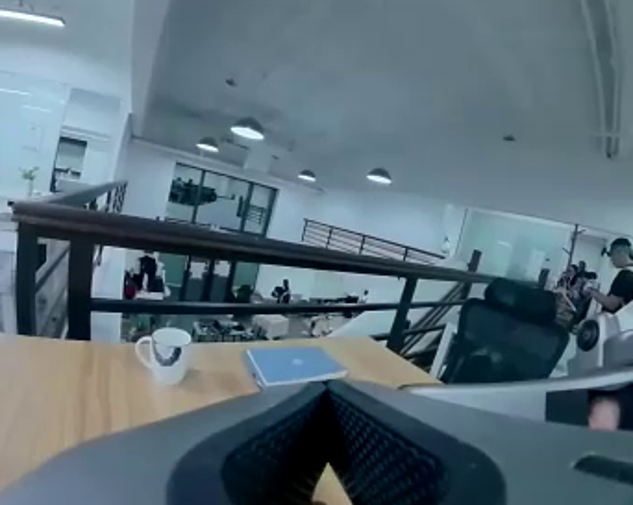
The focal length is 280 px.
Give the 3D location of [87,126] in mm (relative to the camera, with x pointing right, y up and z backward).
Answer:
(-3637, 1999, -3488)

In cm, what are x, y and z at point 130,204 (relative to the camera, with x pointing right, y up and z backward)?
(-380.3, 98.1, -506.3)

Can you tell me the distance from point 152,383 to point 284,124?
18.056 ft

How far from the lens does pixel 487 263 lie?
17.342 feet

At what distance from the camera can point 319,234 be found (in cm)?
683.8

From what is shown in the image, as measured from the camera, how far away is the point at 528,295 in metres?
1.124

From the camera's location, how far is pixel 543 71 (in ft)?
7.662

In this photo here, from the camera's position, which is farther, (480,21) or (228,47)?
(228,47)

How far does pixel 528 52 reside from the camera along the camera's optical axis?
2163 millimetres

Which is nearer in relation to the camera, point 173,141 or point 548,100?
point 548,100

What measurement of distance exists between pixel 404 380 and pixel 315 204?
6.444 m

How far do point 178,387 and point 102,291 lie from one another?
2.127m

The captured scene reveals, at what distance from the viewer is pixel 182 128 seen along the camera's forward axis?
16.896ft

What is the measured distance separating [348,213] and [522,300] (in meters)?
5.716

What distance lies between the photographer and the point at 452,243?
5.846 meters

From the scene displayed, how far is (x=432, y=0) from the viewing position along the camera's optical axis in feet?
6.324

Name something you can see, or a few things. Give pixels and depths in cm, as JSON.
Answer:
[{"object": "cup", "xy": [163, 354], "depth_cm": 44.3}]

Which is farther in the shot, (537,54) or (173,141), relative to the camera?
(173,141)
